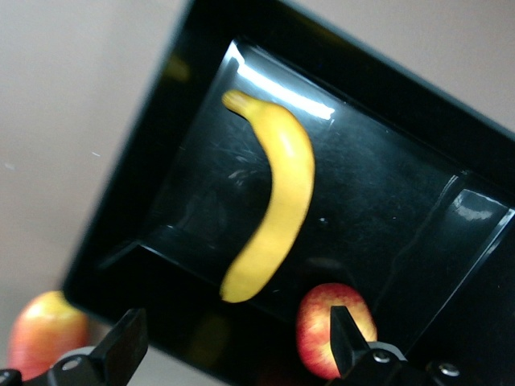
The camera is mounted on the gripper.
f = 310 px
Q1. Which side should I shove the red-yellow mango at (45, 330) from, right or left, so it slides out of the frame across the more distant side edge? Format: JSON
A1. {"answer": "left"}

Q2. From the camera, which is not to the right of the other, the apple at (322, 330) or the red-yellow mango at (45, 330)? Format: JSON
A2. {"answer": "the red-yellow mango"}

